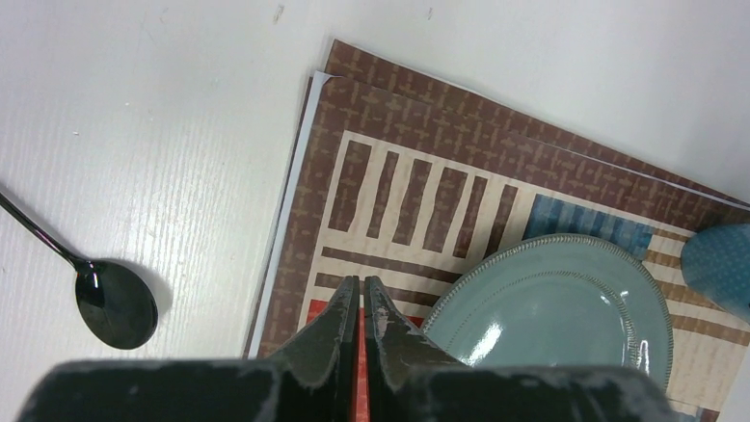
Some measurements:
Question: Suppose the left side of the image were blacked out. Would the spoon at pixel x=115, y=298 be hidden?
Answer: yes

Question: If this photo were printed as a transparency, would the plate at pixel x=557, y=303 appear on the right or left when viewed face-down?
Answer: left

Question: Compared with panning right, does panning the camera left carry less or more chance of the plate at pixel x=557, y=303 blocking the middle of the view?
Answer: less

